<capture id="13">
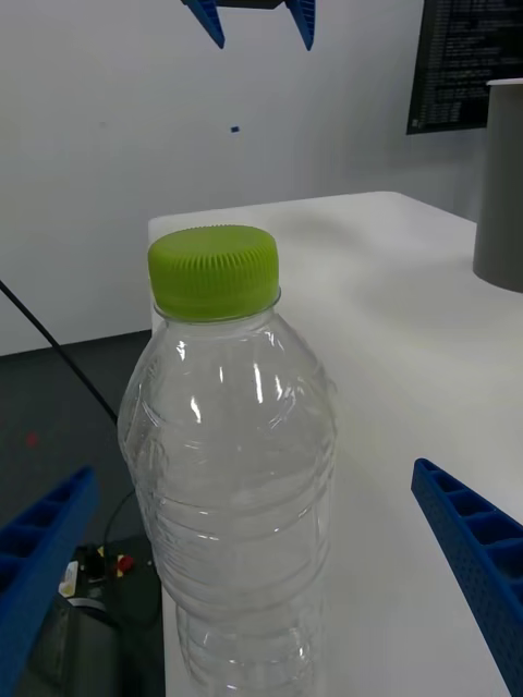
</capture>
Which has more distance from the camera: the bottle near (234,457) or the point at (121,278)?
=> point at (121,278)
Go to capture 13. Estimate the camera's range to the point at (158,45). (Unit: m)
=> 1.48
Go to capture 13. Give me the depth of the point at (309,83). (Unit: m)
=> 1.66
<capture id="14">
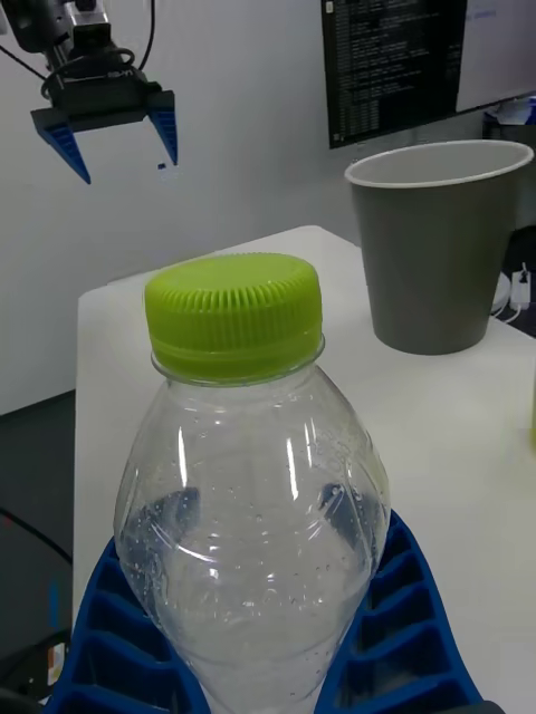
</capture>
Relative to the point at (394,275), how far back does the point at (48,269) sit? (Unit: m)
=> 1.18
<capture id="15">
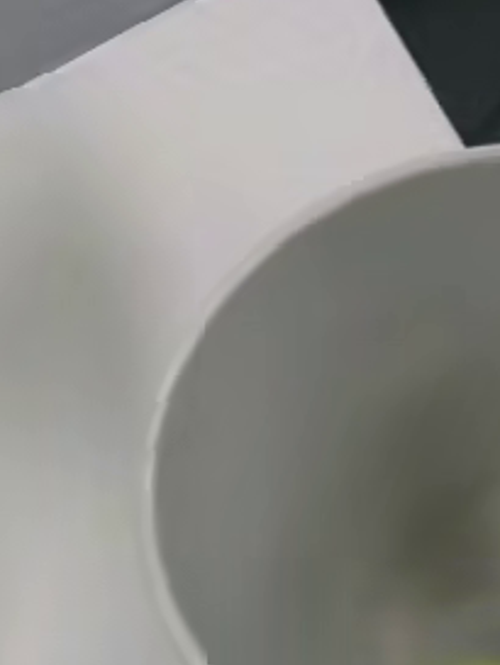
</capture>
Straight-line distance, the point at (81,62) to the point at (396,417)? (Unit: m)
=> 0.52
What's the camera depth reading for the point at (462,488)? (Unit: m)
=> 0.48
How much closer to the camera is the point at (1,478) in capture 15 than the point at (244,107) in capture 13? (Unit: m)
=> 1.03
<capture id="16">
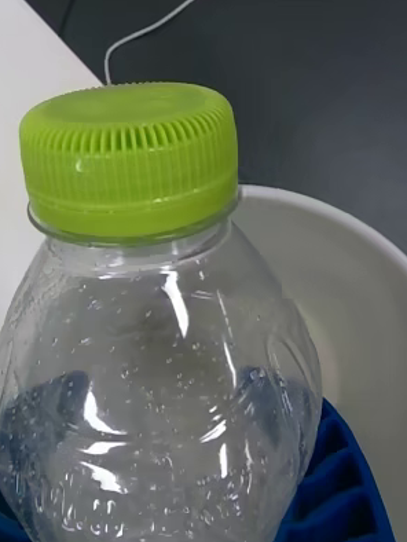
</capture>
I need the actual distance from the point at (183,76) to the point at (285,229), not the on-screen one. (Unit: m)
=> 1.13
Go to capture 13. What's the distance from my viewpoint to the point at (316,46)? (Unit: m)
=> 1.60
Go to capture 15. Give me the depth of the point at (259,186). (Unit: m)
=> 0.67
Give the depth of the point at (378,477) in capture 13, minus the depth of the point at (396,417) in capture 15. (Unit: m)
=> -0.12
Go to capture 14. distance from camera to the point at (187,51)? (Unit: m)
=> 1.55
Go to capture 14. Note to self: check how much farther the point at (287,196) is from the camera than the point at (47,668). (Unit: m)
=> 1.12
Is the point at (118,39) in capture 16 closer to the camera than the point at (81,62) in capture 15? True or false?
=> False
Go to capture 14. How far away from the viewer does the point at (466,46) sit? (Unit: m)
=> 1.61
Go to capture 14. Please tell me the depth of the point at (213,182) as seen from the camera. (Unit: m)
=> 1.81
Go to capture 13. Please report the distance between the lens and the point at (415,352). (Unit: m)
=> 0.43
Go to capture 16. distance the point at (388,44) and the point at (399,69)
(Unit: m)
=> 0.07
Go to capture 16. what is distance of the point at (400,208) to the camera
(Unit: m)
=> 1.21
